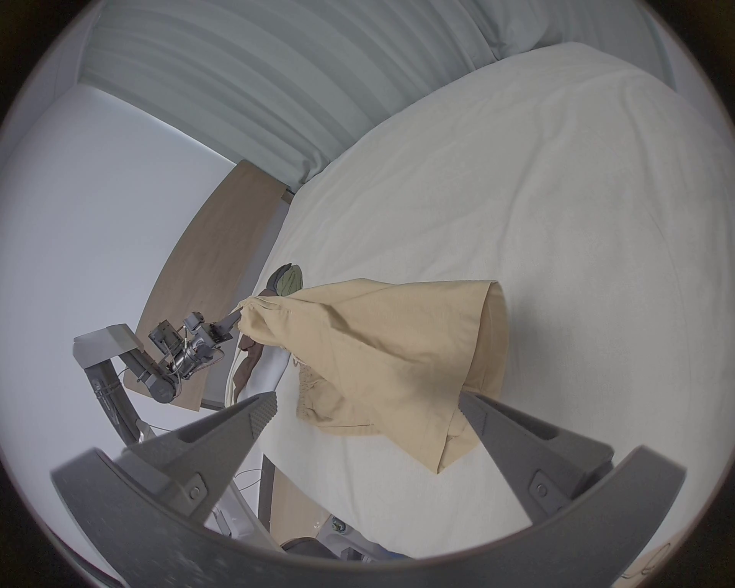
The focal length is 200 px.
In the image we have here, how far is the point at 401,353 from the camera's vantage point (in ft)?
0.707

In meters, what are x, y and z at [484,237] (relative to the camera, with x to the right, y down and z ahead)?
(0.166, -0.081, 0.251)

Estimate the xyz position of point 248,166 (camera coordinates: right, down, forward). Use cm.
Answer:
(-82.1, -88.1, 109.5)

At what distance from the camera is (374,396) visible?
222mm

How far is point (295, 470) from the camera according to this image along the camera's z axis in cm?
31.2

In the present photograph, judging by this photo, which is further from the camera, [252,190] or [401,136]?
[252,190]

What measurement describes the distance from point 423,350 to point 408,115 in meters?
0.971

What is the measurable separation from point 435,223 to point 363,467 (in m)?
0.409

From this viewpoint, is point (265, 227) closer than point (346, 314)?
No

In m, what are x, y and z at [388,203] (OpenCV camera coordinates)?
(0.052, -0.222, 0.458)

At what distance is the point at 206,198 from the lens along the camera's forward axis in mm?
950

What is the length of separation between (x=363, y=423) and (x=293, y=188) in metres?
1.506

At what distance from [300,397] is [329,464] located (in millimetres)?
149

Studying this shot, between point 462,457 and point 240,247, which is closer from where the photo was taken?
point 462,457

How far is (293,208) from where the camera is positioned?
1141 mm

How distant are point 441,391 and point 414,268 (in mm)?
198

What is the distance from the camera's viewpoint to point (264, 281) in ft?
2.896

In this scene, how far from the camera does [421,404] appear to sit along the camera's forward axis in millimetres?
187

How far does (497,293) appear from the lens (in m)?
0.161

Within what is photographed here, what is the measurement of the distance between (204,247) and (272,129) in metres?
0.809

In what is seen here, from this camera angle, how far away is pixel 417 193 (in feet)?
1.306

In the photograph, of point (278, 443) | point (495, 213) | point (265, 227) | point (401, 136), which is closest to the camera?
point (495, 213)

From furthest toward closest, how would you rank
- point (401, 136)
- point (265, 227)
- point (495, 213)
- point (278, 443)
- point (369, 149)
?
point (265, 227) → point (369, 149) → point (401, 136) → point (278, 443) → point (495, 213)
